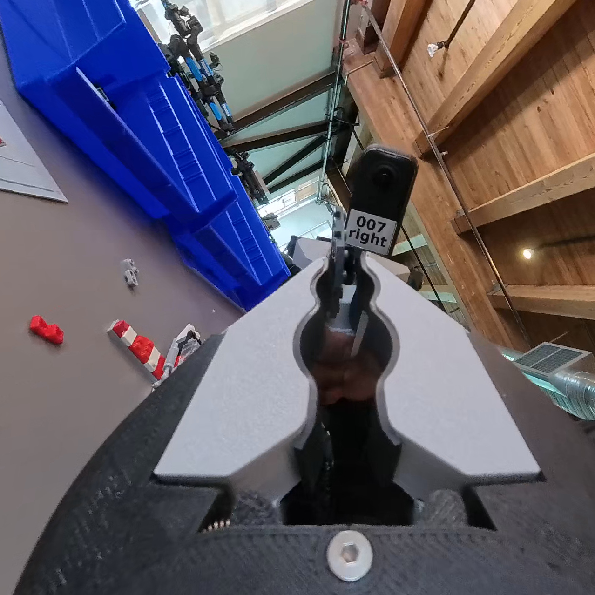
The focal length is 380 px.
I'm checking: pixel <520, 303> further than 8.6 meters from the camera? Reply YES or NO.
NO.
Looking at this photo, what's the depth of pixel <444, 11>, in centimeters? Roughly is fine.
Somewhere near 367 centimeters.
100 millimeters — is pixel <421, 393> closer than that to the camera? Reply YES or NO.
YES.
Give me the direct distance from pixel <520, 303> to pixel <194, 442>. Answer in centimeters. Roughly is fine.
Just about 512 centimeters.
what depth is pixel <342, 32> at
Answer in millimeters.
Roughly 4460 millimeters.
